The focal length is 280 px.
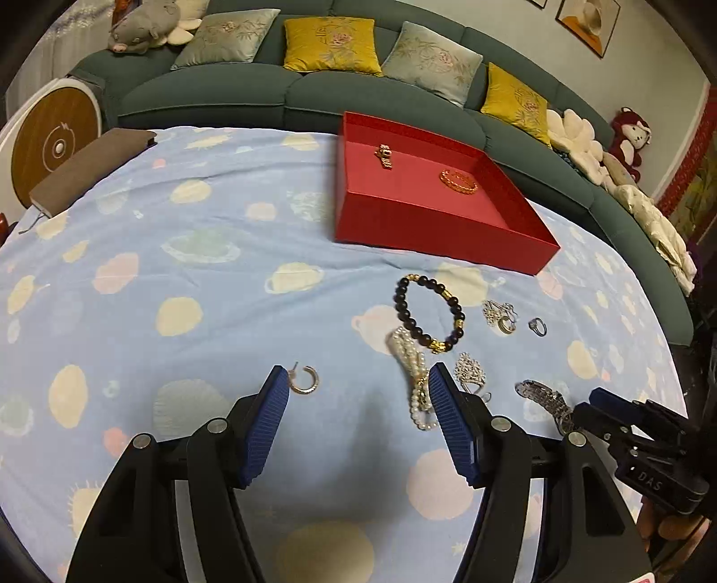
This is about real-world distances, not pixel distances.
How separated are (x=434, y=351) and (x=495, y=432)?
11.9 centimetres

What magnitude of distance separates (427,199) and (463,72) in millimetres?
1146

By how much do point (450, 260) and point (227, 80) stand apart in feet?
3.146

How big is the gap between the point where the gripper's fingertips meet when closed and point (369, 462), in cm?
5.5

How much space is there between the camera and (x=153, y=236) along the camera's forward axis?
0.187 metres

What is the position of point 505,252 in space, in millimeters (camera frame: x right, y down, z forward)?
(144, -49, 246)

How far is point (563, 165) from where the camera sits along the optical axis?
0.907 metres

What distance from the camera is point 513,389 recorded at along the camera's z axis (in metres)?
0.184

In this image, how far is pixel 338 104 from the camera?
704 mm

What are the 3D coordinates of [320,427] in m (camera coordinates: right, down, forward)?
(-0.022, 0.070, 0.141)

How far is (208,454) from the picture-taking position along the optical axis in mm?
59

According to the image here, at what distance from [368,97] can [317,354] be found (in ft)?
2.894

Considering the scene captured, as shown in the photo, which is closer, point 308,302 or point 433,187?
point 308,302

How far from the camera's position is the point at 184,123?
0.665 metres

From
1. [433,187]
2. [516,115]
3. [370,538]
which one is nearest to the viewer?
[370,538]

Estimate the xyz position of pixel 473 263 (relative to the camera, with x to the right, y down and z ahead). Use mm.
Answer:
(114, -38, 260)

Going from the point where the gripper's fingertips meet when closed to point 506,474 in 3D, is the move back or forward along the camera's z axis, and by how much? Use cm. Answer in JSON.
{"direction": "back", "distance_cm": 7.7}

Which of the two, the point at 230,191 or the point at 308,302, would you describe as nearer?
the point at 308,302

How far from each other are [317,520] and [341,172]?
0.889 feet

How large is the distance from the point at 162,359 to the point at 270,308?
81mm

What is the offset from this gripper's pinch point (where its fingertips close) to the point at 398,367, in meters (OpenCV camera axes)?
(0.025, 0.008, 0.045)

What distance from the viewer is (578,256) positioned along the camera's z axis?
0.366m

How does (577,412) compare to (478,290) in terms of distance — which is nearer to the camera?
(577,412)

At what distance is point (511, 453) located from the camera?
2.39 inches

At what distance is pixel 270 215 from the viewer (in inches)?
9.15

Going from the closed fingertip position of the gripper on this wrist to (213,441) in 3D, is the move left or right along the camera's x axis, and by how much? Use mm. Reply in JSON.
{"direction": "left", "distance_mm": 42}

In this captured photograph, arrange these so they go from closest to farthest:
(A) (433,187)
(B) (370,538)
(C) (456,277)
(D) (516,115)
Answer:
(B) (370,538), (C) (456,277), (A) (433,187), (D) (516,115)
